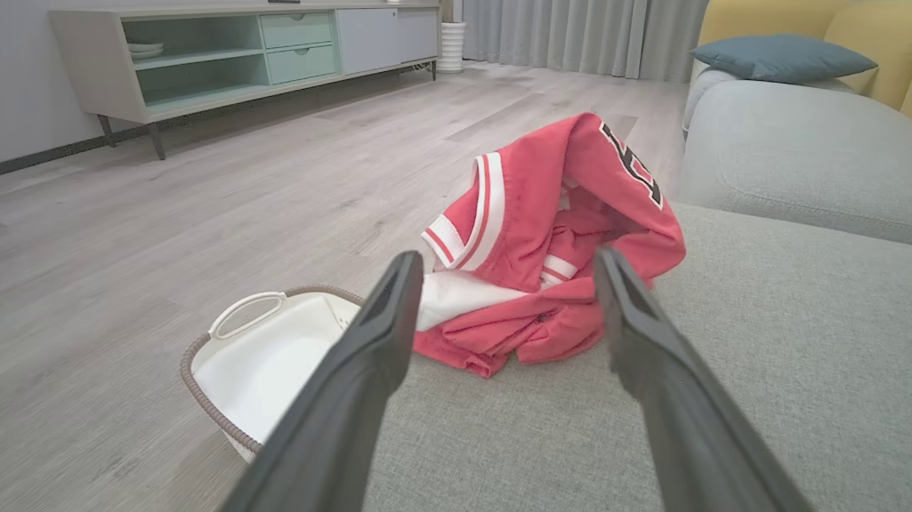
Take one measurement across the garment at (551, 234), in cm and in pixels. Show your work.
True size ≈ 19.3 cm
Edges: (424, 355), (636, 155)
Size in pixels = √((636 − 424)² + (355 − 155)²) = 291 px
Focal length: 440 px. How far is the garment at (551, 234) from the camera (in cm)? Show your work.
Depth = focal length × true size / size in pixels = 440 × 19.3 / 291 = 29.2 cm
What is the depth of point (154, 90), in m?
1.705
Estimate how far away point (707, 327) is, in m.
0.312
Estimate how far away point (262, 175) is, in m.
1.474
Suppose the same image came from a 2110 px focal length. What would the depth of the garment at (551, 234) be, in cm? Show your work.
Depth = focal length × true size / size in pixels = 2110 × 19.3 / 291 = 139.9 cm
